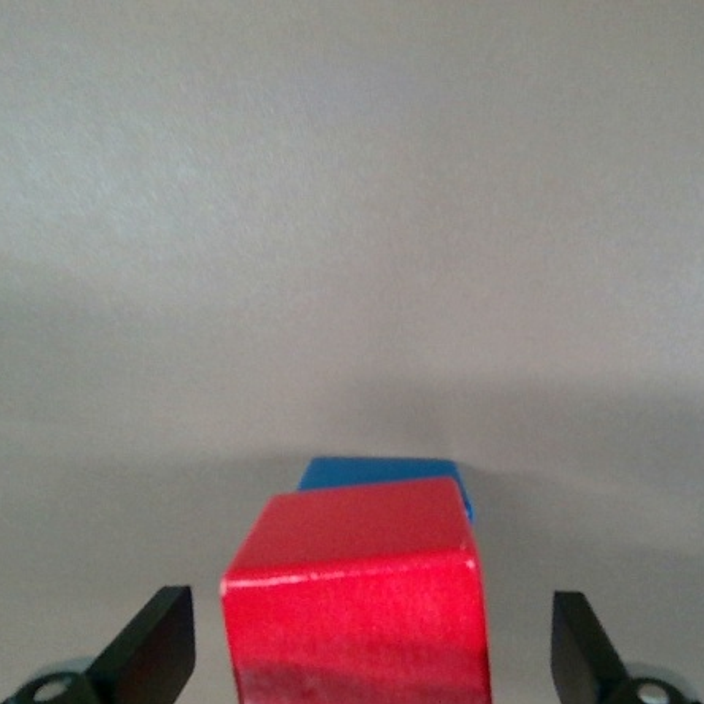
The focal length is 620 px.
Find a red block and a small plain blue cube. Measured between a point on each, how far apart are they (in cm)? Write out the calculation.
Red block: at (354, 606), depth ~ 12.6 cm
Small plain blue cube: at (329, 471), depth ~ 19.4 cm
Offset across the image ~ 2.4 cm
Depth offset = 19.4 - 12.6 = 6.8 cm
Total distance = sqrt(offset across the image**2 + depth offset**2) = sqrt(2.4**2 + 6.8**2) = 7.2 cm
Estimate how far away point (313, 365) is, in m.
0.203
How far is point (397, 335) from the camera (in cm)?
20.2
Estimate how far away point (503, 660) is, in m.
0.216
